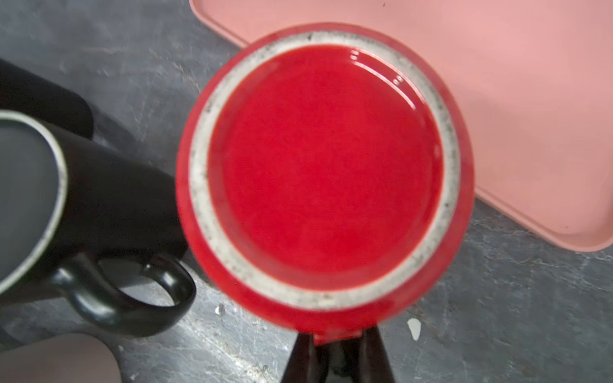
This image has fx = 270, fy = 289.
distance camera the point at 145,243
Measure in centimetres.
Estimated at 17.3 centimetres.
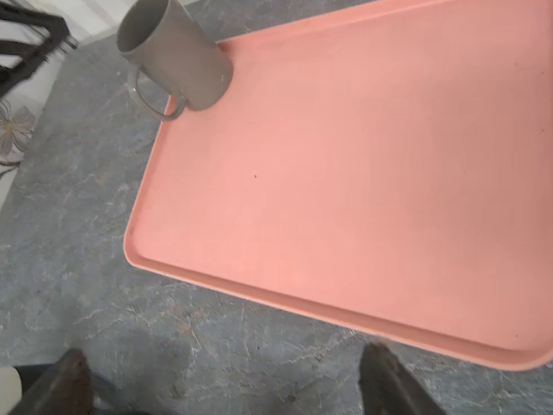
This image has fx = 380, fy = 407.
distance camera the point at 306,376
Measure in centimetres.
Estimated at 30.2 centimetres.
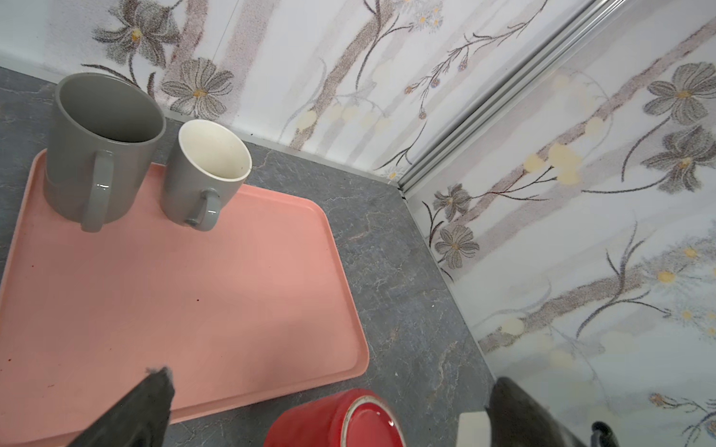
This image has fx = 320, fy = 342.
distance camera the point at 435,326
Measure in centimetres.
Estimated at 63.0 centimetres.
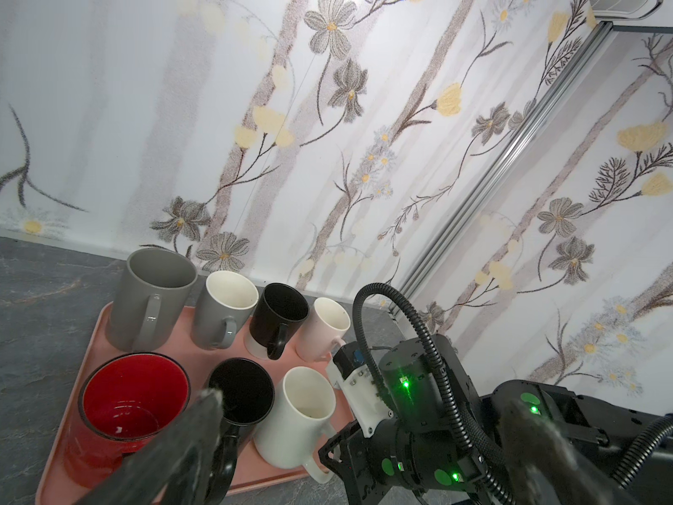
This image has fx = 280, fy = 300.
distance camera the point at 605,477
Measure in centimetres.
Estimated at 5.8 centimetres.
